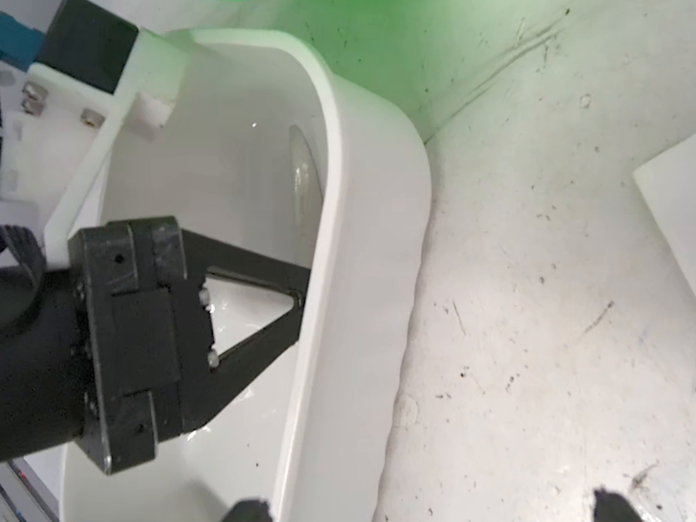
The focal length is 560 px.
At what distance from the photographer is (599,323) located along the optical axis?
17.5 cm

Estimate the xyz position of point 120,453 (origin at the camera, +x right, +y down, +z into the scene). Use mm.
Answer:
(-60, 48, 169)

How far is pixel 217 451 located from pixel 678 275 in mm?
249

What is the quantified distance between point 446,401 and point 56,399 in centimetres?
12.8

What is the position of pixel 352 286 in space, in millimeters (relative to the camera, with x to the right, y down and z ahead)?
(3, 7, 181)

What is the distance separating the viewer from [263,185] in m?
0.30

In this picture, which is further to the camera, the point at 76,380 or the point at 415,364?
the point at 415,364

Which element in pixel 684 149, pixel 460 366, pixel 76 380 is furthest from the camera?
pixel 460 366

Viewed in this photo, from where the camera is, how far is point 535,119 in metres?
0.19

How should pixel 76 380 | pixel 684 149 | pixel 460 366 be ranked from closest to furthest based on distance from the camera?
pixel 684 149, pixel 76 380, pixel 460 366

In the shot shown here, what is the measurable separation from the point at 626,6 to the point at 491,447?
15.0 cm

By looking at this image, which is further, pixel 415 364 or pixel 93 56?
pixel 415 364

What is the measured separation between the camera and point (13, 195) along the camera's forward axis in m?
0.20

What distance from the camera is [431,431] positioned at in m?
0.22

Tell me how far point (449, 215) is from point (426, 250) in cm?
1.7

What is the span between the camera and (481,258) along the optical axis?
206mm

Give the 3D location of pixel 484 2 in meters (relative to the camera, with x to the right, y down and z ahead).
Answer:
(0.053, -0.094, 0.205)

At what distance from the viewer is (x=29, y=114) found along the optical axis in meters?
0.20

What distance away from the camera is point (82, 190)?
0.20 m

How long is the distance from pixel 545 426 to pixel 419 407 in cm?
5.4

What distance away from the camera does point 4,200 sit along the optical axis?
20.3cm

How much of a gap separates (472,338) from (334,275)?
6.7cm
